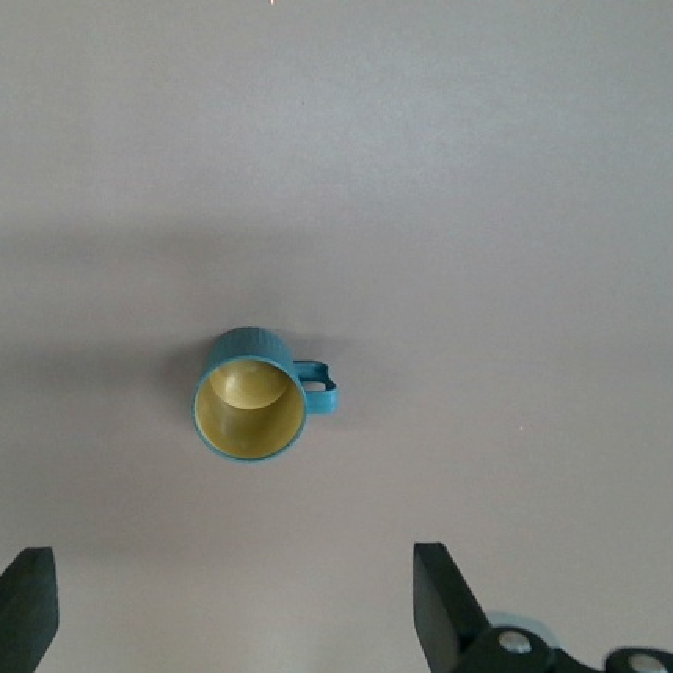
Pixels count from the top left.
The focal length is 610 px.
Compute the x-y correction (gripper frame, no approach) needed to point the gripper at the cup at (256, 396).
0.002 m left, then 0.034 m down.
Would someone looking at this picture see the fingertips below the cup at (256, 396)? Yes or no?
Yes.
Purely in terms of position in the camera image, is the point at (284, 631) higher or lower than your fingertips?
Lower.
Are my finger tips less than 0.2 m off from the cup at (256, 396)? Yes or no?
No.
